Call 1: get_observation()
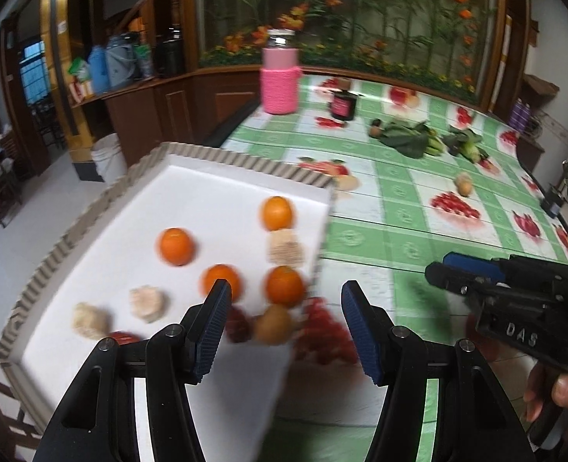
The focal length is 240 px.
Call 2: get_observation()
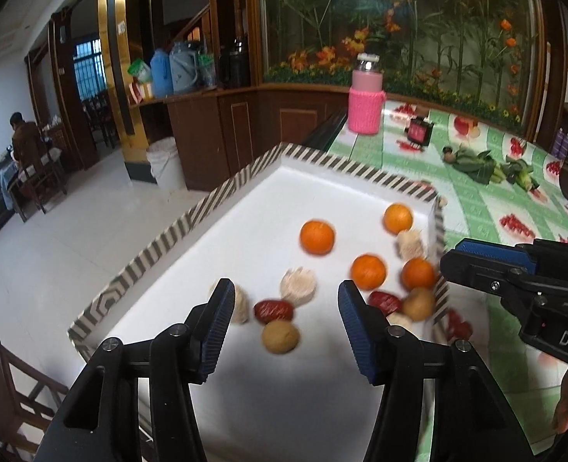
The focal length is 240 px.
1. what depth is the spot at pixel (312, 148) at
roughly 0.411 m
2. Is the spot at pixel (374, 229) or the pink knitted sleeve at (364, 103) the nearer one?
the spot at pixel (374, 229)
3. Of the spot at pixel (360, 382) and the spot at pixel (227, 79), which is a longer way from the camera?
the spot at pixel (227, 79)
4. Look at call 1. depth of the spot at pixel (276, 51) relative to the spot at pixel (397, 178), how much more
roughly 0.050 m
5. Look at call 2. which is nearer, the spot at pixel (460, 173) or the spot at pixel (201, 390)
the spot at pixel (201, 390)
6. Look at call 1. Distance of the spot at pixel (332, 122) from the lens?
roughly 0.443 m
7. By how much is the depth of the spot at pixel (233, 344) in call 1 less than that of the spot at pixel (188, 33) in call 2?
1.099 m
